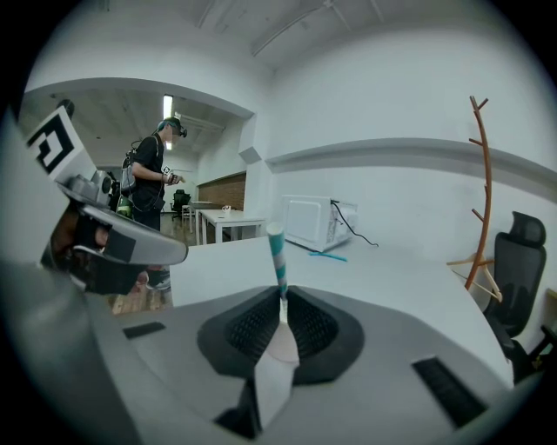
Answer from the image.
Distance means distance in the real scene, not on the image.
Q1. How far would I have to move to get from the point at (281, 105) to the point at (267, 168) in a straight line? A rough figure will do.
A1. Straight line: 84 cm.

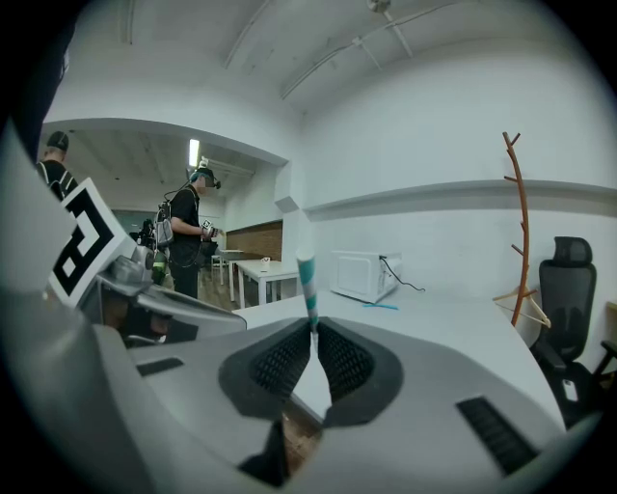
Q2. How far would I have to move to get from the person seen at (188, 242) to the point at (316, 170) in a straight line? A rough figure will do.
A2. Straight line: 151 cm.

